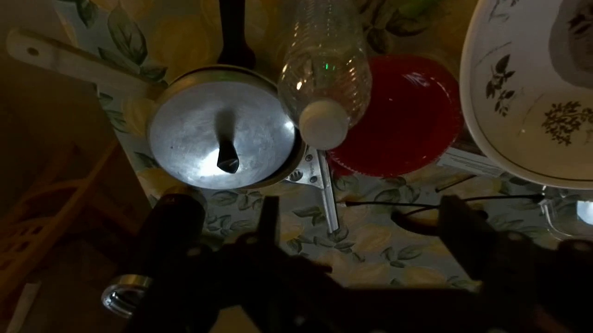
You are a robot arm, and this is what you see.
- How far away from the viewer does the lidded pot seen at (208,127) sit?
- I'd estimate 331 mm.
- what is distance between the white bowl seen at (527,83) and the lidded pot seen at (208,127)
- About 323 mm.
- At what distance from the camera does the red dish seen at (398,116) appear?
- It's about 381 mm away.
